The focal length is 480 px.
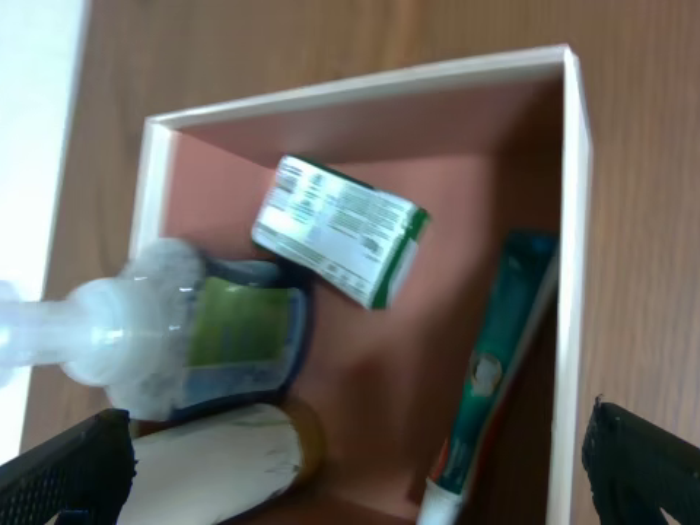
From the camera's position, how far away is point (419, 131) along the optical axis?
21.0cm

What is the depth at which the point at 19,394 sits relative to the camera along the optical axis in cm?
42.1

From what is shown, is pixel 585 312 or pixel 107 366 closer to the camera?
pixel 107 366

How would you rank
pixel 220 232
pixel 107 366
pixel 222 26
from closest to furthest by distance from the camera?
pixel 107 366, pixel 220 232, pixel 222 26

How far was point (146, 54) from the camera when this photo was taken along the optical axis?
0.394 m

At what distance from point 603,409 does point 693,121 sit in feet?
0.554

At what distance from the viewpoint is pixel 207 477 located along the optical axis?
191 millimetres

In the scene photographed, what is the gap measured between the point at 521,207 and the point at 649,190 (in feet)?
0.174

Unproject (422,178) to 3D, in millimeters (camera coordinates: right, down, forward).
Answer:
(38, -45, 253)

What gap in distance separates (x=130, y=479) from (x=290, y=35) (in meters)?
0.296

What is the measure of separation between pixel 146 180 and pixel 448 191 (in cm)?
15.1

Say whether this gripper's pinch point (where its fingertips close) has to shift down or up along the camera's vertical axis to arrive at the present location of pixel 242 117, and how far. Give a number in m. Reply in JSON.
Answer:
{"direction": "up", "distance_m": 0.098}

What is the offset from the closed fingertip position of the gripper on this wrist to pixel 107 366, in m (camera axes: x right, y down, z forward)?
(-0.089, 0.005, 0.079)

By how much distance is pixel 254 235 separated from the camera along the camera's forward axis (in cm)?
26.7

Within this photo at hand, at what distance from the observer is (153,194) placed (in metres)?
0.233

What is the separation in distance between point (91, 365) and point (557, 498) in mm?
160

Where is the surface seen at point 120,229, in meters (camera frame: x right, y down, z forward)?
(-0.187, -0.027, 0.384)

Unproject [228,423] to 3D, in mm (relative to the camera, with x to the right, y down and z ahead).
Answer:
(-56, 74, 217)

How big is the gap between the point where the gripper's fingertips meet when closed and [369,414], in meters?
0.166

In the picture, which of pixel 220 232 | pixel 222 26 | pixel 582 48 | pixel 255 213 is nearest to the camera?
pixel 582 48

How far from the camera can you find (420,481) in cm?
23.6

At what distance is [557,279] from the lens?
20.7 cm

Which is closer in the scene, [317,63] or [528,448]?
[528,448]

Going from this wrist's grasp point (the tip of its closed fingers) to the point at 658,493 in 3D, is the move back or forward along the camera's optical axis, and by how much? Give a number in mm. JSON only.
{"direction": "back", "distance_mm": 23}

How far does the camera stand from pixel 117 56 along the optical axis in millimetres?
416

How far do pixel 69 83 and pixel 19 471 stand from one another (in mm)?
475

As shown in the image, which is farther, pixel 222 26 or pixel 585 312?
pixel 222 26
